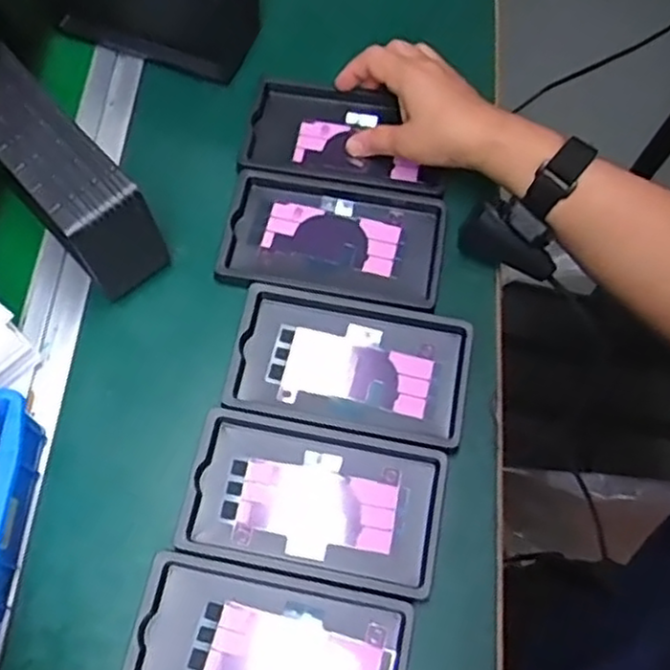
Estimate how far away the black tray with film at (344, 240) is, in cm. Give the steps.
Endpoints: (225, 226), (442, 256)
Physical size ≈ 16.2 cm
Apparent size = √((442 - 225)² + (256 - 226)²) = 219 px
Focal length ≈ 710 px
Depth = focal length × physical size / apparent size = 710 × 16.2 / 219 = 52.5 cm
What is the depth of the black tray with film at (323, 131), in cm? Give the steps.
Endpoints: (243, 147), (444, 176)
Physical size ≈ 16.2 cm
Apparent size = √((444 - 243)² + (176 - 147)²) = 203 px
Depth = focal length × physical size / apparent size = 710 × 16.2 / 203 = 56.7 cm
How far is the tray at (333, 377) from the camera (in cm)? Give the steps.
Endpoints: (235, 341), (466, 388)
Physical size ≈ 16.2 cm
Apparent size = √((466 - 235)² + (388 - 341)²) = 236 px
Depth = focal length × physical size / apparent size = 710 × 16.2 / 236 = 48.7 cm
